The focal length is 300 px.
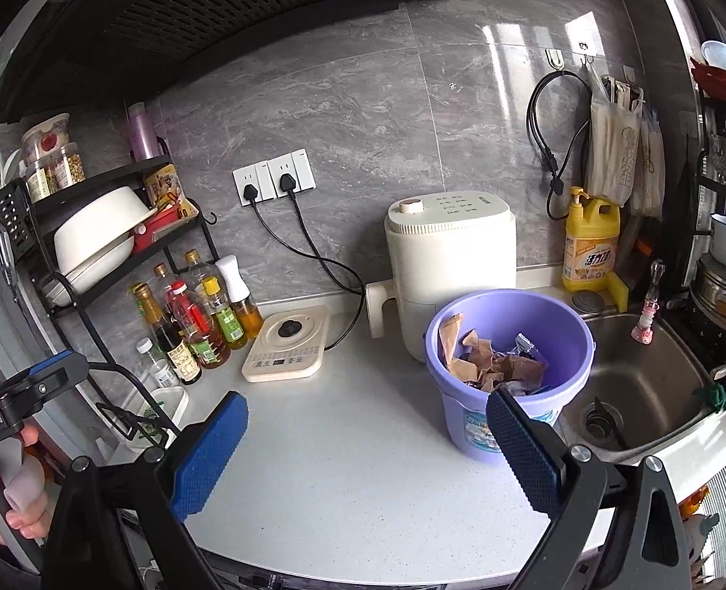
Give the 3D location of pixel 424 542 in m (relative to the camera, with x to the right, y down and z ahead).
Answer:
(0.070, 0.282, 0.254)

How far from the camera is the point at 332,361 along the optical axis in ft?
1.899

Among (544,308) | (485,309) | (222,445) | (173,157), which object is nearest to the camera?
(222,445)

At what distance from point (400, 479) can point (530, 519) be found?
7.04 inches

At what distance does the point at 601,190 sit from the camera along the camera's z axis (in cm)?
45.0

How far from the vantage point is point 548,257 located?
0.613 m

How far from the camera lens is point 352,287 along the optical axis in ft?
2.320

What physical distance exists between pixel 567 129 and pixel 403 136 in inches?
14.18

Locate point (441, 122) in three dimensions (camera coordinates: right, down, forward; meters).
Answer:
(0.150, -0.335, 0.505)

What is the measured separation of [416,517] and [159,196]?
0.814 meters

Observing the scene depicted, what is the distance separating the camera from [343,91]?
1.606 ft

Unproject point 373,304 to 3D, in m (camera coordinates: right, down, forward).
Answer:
(0.018, 0.017, 0.538)

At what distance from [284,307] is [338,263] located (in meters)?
0.186

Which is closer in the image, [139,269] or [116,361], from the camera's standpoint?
[116,361]

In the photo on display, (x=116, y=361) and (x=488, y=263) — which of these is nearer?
(x=488, y=263)

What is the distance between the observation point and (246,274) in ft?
2.345

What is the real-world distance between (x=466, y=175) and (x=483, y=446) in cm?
49.3

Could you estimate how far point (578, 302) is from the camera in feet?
1.746

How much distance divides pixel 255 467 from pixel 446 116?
2.298 feet

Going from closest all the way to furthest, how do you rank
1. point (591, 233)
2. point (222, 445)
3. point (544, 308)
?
1. point (222, 445)
2. point (544, 308)
3. point (591, 233)

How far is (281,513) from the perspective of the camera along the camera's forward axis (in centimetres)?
31.7

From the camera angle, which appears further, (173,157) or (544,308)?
(173,157)

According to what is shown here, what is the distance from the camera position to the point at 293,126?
532 millimetres
